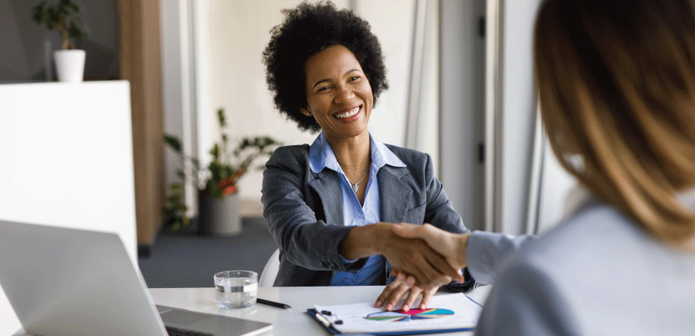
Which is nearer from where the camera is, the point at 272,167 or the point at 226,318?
the point at 226,318

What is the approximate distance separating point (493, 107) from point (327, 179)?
2.63m

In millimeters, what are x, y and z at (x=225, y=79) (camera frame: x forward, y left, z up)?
(5945, 1212, 885)

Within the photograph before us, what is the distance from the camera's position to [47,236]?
36.5 inches

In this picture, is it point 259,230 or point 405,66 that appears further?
point 259,230

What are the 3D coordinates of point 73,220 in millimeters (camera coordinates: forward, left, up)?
(2729, 1252, -240)

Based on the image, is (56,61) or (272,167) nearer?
(272,167)

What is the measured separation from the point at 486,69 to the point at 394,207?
261cm

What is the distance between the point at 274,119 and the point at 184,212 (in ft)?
4.21

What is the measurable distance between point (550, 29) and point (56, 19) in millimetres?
3250

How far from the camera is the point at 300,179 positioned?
1.81 m

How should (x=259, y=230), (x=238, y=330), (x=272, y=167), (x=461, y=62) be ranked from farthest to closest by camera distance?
(x=259, y=230) → (x=461, y=62) → (x=272, y=167) → (x=238, y=330)

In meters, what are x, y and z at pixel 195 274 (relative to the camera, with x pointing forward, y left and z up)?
(4.29, 1.09, -0.77)

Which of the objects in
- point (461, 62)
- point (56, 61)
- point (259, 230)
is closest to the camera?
point (56, 61)

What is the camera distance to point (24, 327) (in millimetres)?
1149

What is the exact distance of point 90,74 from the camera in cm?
403

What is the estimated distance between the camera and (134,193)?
456cm

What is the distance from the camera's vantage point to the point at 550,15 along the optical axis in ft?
2.06

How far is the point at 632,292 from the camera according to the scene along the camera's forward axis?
0.54m

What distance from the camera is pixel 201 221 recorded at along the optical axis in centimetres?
547

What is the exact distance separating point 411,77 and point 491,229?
1334 millimetres

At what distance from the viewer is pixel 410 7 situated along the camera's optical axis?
4.81 m

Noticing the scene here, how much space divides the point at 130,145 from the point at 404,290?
9.47 ft
